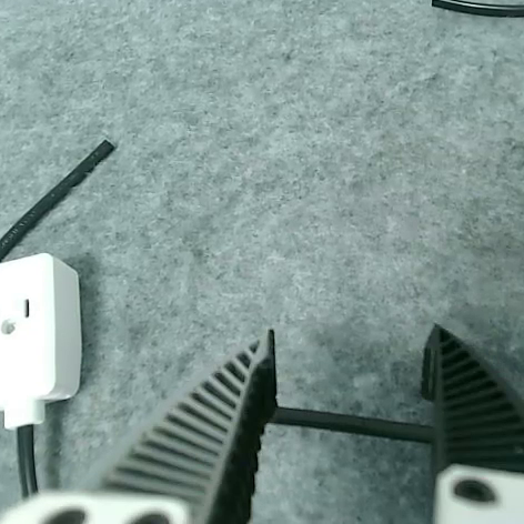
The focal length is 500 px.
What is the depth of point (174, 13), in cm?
24.0
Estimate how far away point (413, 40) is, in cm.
21.9
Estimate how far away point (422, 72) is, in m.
0.212
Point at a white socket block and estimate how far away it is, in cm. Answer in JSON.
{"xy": [26, 299], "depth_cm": 16.7}
